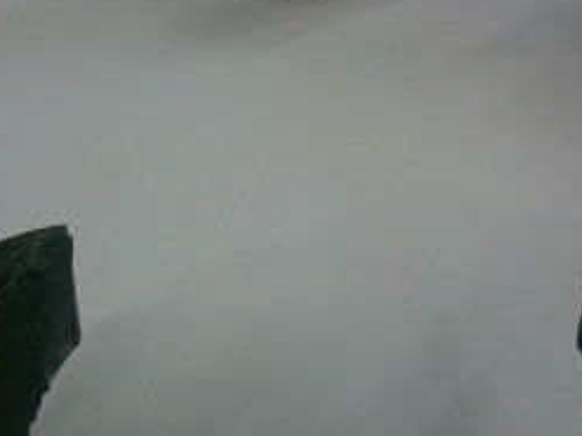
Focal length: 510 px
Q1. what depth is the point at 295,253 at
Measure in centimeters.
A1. 18.1

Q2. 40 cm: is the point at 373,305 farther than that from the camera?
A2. no

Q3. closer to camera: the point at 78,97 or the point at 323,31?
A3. point at 78,97

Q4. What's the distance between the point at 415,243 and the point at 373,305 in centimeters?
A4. 3.4

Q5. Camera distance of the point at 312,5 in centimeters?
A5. 32.0

